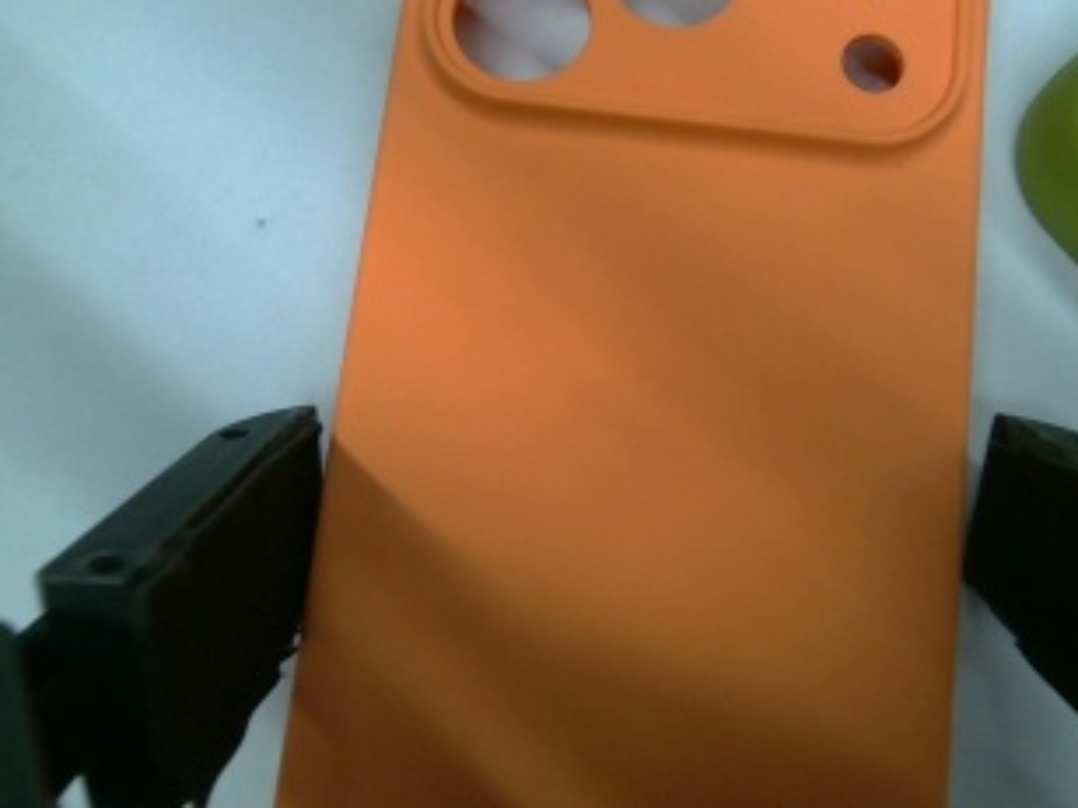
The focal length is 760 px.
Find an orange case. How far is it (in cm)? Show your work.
Pixel: (635, 599)
Edges: (345, 373), (968, 402)
Size in the image = √((968 − 345)² + (402 − 373)²) = 624 px
Physical size ≈ 6.7 cm
Distance = focal length × physical size ÷ size in the image = 760 × 6.7 ÷ 624 = 8.2 cm
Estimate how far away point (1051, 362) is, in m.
0.101
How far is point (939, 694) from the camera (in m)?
0.078
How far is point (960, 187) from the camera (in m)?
0.084
